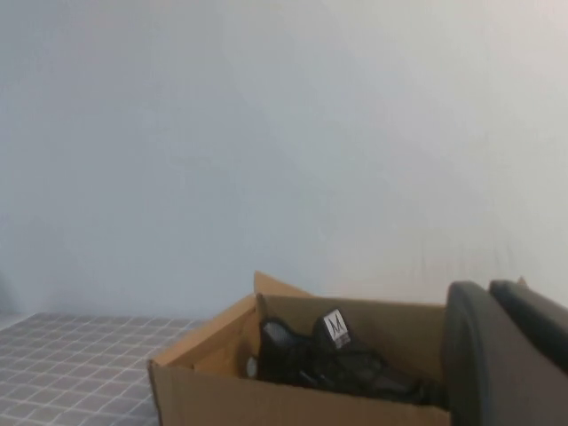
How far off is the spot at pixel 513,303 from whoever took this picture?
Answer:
10.3 cm
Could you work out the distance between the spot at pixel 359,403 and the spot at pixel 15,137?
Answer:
92.3 cm
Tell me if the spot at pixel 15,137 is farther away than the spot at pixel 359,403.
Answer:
yes
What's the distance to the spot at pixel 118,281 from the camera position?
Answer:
107.5 cm
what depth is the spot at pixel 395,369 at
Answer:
62.9 cm
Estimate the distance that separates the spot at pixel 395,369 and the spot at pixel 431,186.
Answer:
28.4 cm
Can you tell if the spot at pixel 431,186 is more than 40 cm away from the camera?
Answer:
yes
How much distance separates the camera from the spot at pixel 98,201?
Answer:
103.9 cm
